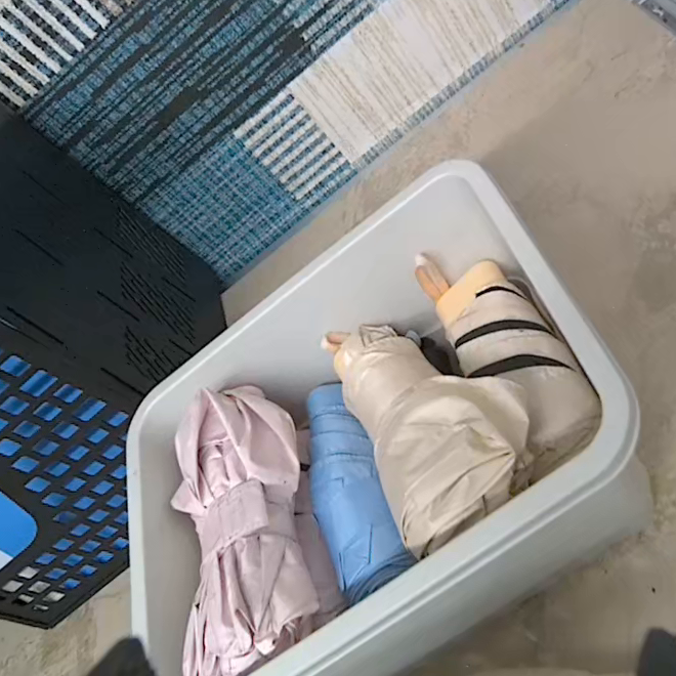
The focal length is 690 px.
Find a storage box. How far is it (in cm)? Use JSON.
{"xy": [453, 219], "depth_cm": 45.3}
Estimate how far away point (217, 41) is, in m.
0.637
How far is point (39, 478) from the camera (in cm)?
52.7
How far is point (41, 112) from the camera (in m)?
0.627
